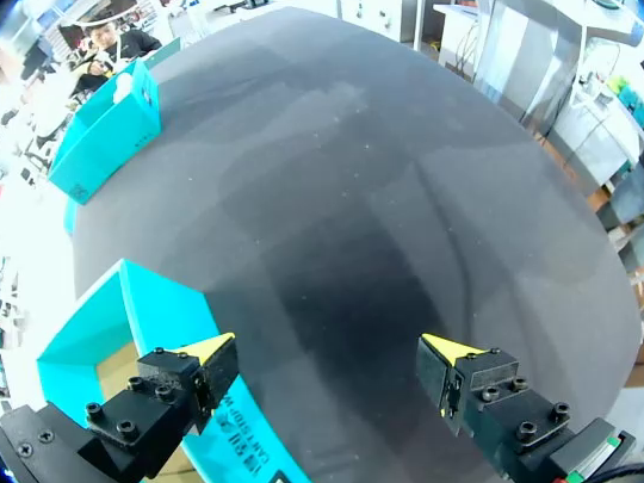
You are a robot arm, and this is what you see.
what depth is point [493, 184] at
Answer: The camera depth at point [493, 184] is 313 mm.
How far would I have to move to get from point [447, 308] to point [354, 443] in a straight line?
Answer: Between point [447, 308] and point [354, 443], the distance is 190 mm.
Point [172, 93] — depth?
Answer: Measured from the camera, point [172, 93] is 532 mm away.
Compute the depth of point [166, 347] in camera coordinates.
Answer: Point [166, 347] is at a depth of 168 mm.
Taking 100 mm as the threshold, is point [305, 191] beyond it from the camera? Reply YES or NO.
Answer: YES
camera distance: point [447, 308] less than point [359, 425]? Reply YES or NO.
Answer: NO
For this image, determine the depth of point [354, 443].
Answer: The range from the camera to point [354, 443] is 214 mm.
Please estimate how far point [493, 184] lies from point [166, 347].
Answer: The distance from point [493, 184] to point [166, 347] is 451 mm.
